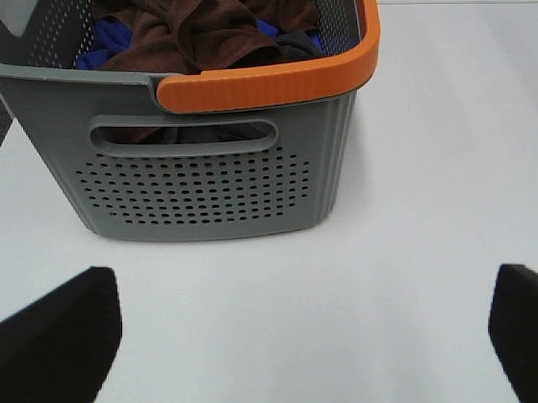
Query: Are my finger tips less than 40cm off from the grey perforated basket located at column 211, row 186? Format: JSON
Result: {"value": true}
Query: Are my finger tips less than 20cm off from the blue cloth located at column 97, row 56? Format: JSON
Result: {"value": false}
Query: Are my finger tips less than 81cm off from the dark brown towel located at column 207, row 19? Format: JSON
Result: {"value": true}
